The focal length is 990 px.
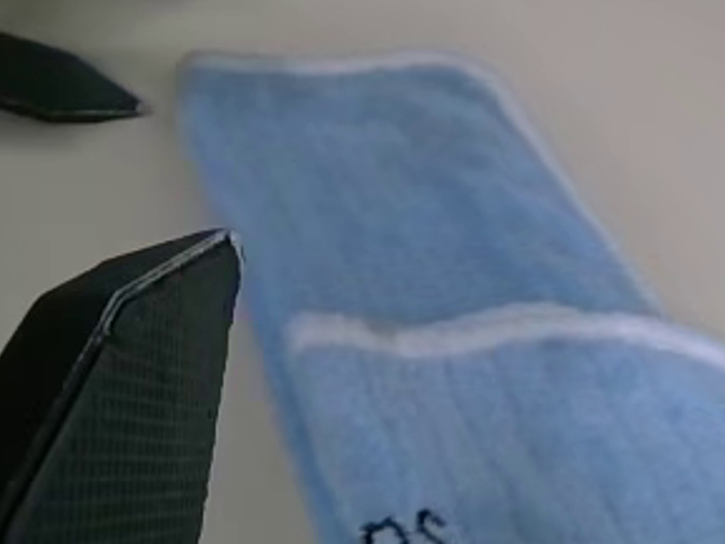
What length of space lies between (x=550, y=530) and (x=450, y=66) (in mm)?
206

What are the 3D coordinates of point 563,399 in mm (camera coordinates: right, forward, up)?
(50, 244, -32)

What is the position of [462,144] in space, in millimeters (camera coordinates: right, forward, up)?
(34, 329, 43)

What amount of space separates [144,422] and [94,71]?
27.5 centimetres

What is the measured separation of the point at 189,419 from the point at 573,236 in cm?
22.4

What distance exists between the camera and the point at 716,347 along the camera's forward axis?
27.1cm

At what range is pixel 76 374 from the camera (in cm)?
7.1

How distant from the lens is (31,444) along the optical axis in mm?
65

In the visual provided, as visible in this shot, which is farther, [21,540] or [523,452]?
[523,452]

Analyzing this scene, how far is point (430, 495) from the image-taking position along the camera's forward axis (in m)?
0.225

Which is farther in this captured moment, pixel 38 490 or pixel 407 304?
pixel 407 304

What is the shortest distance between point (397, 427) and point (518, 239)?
0.080 metres

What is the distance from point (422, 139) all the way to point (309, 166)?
4.0 cm

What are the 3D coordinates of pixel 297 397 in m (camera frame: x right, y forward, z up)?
(-0.015, 0.252, -0.031)

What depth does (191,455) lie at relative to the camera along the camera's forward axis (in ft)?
0.294

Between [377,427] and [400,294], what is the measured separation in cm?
4.6

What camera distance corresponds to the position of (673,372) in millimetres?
253

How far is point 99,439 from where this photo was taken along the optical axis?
0.072 meters

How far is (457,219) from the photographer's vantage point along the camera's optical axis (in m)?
0.298

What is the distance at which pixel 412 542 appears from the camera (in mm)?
218

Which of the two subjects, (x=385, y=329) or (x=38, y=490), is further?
(x=385, y=329)
